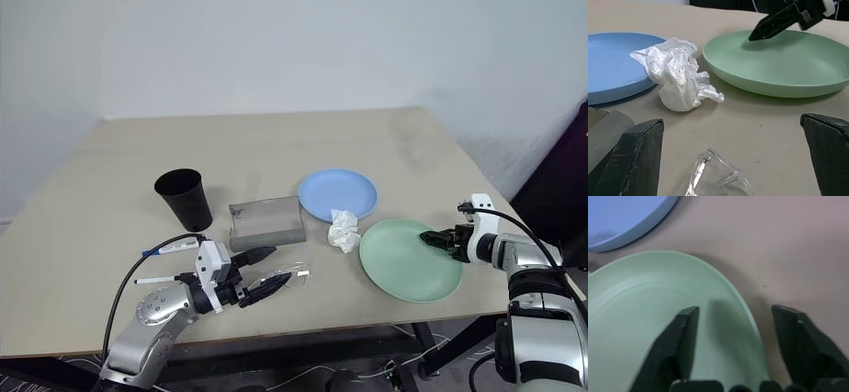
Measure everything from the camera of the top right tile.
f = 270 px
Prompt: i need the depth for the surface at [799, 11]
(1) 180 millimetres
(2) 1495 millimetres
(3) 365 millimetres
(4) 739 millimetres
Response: (3)

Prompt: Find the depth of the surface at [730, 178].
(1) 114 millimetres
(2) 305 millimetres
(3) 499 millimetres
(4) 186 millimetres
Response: (4)

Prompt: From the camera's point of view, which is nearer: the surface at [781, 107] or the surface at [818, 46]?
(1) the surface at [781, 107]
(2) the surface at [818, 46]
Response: (1)

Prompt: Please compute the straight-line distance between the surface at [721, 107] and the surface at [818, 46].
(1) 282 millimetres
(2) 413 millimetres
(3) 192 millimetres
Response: (3)

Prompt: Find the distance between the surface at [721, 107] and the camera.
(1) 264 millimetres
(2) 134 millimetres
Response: (1)

